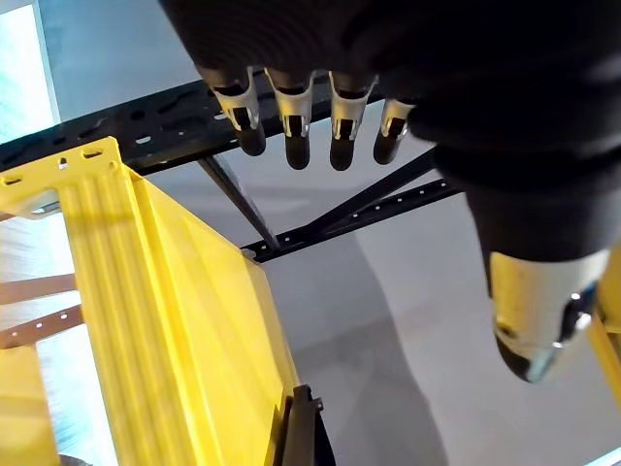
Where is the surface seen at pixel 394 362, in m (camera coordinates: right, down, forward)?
(0.209, 0.306, 0.825)

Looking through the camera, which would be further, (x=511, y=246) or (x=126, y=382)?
(x=126, y=382)

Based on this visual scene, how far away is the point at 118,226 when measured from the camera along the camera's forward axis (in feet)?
0.569

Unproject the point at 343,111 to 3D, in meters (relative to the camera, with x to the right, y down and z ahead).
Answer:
(0.014, -0.076, 0.167)

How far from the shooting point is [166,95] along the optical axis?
200 millimetres

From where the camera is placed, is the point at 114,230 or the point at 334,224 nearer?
the point at 114,230

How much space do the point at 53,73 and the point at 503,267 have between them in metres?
1.378

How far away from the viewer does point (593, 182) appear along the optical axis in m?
0.047

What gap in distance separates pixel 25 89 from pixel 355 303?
1.159 meters

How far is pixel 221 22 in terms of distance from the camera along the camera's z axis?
6.1cm

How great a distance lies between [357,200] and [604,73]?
49.3 cm

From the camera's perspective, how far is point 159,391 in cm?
15.5

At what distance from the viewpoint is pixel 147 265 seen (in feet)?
0.556

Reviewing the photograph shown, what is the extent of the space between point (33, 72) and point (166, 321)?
124.0 centimetres

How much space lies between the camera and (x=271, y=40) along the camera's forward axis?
61 mm

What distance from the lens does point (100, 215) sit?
0.574ft

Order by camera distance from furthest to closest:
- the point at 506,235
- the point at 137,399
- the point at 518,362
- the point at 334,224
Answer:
the point at 334,224 > the point at 137,399 > the point at 518,362 > the point at 506,235

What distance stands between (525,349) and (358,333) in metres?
0.777

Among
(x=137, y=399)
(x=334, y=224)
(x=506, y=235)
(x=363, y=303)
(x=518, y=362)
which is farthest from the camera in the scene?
(x=363, y=303)

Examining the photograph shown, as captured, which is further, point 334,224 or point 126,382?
point 334,224

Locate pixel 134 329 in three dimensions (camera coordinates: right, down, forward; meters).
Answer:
(-0.097, 0.042, 0.161)

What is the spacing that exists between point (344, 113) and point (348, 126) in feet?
0.041

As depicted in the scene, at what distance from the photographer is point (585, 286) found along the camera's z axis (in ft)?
0.206
